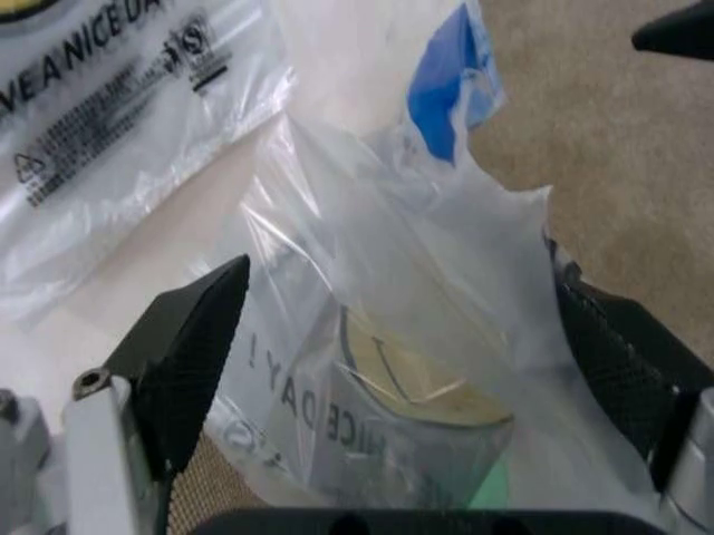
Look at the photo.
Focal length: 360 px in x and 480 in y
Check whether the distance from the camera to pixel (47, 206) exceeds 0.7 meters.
No
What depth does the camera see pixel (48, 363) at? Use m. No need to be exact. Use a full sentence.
In camera coordinates, pixel (48, 363) has a depth of 0.39 meters.
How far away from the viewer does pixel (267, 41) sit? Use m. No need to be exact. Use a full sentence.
The photo places pixel (267, 41) at a depth of 0.37 meters.
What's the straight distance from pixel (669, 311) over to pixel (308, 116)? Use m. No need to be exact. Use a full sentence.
The segment joining pixel (669, 311) and pixel (308, 116) has a length of 0.47 meters.
